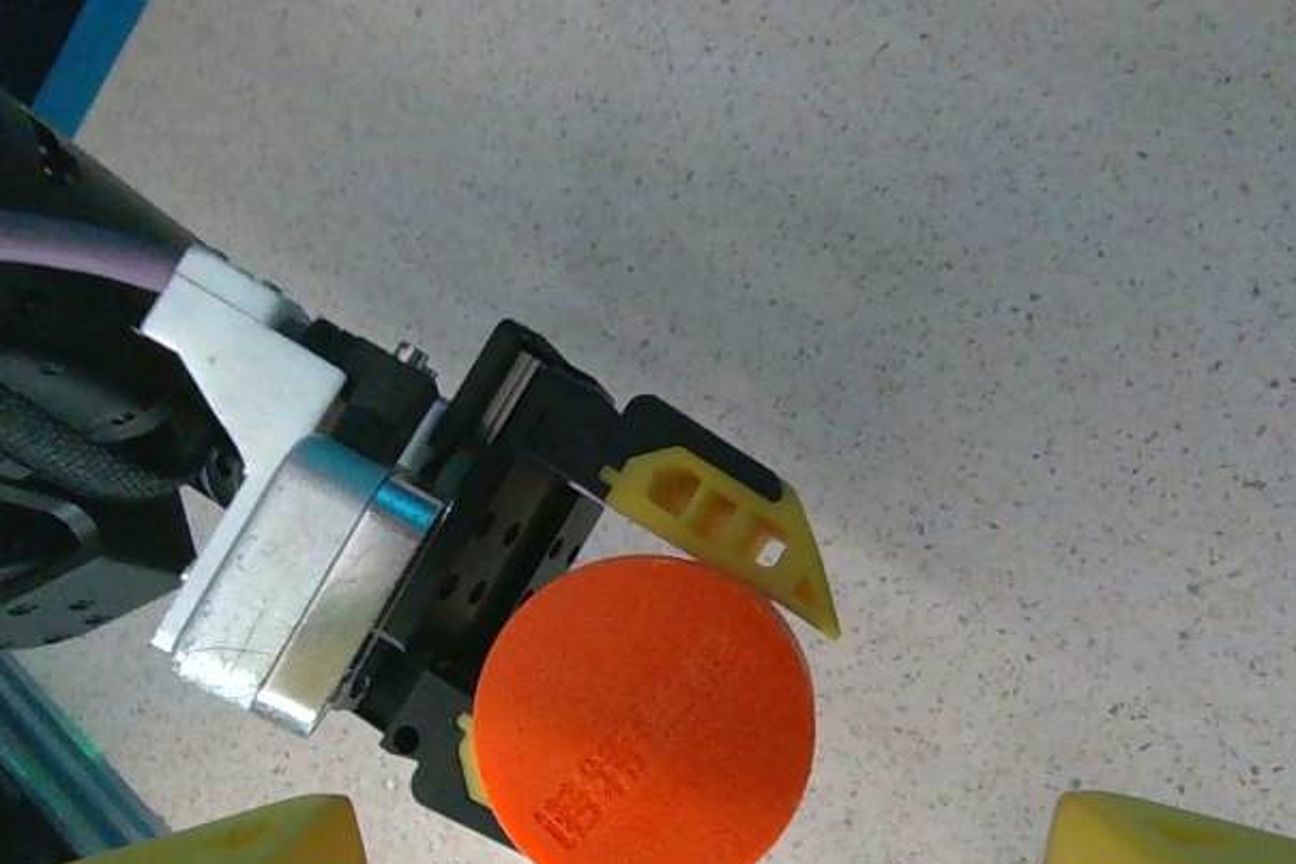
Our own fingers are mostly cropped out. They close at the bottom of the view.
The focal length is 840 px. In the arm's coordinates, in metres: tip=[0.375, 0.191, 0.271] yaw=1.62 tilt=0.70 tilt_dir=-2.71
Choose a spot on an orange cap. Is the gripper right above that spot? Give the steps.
Orange cap: pixel (646, 708)
Spot straight below the gripper: (760, 800)
Offset right in the picture: about -0.015 m
Offset up in the picture: about 0.014 m
Picture right, in the arm's axes = (cos(yaw), sin(yaw)) = (cos(1.62), sin(1.62)) = (-0.049, 0.999)
Picture up, in the arm's axes = (-sin(yaw), cos(yaw)) = (-0.999, -0.049)
Move = offset right * picture right + offset up * picture up = -0.015 * (-0.049, 0.999) + 0.014 * (-0.999, -0.049) = (-0.013, -0.016) m
Target = tip + move = (0.375, 0.191) + (-0.013, -0.016) = (0.362, 0.175) m
Length of the move = sqrt((-0.013)^2 + (-0.016)^2) = 0.021 m
Lined up (within 0.02 m)? 0.021 >= 0.02, so no
